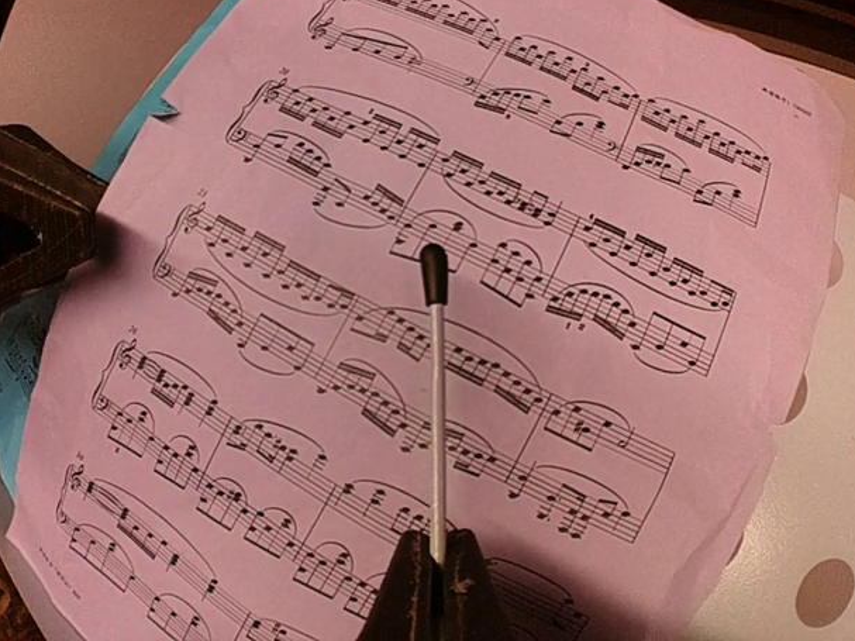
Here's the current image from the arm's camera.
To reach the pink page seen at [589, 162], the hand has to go right.
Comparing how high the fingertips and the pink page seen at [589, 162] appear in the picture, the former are lower.
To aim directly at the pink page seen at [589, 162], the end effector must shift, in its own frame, up.
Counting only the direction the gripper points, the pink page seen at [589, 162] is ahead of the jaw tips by 7 centimeters.
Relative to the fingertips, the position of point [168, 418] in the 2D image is higher.
